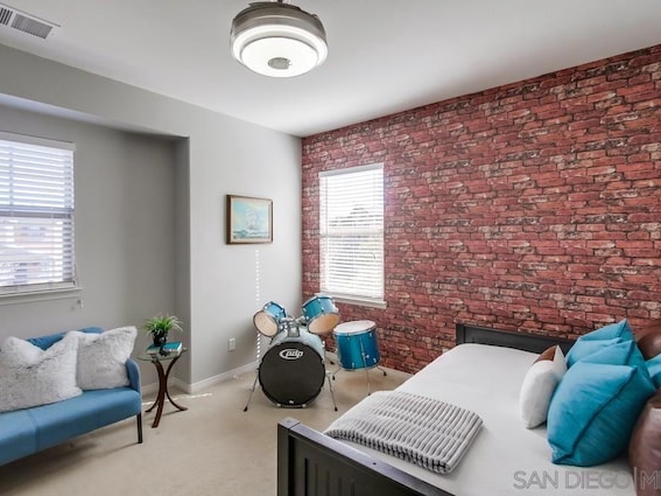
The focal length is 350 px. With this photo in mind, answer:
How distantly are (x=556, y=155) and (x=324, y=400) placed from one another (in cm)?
287

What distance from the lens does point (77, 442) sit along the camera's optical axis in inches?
97.9

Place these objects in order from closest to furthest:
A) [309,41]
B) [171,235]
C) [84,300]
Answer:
[309,41], [84,300], [171,235]

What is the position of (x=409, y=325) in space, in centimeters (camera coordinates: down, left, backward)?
(81, -83, -371)

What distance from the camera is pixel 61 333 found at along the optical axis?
2767 mm

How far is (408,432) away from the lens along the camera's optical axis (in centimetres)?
150

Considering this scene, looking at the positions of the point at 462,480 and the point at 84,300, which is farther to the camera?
the point at 84,300

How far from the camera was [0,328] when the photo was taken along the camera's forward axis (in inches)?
99.3

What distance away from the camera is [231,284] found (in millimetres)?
3759

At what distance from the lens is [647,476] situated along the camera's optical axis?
1.14 m

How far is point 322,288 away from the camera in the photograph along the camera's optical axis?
4464 millimetres

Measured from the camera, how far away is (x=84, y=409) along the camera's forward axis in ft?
7.28

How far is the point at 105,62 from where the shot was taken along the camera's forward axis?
254 cm

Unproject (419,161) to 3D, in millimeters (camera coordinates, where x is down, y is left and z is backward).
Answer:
(-887, -906, -3610)

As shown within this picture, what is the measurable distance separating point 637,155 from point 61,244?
14.8 feet

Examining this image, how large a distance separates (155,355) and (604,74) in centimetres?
411

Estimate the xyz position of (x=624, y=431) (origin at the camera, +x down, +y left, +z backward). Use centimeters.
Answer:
(69, -111, -135)

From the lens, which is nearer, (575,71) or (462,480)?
(462,480)

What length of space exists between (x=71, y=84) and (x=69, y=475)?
273 centimetres

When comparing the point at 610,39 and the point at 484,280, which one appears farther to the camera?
the point at 484,280

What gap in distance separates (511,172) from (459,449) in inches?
97.0

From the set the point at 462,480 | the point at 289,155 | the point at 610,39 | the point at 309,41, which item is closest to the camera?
the point at 462,480

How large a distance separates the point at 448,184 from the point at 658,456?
2619 mm
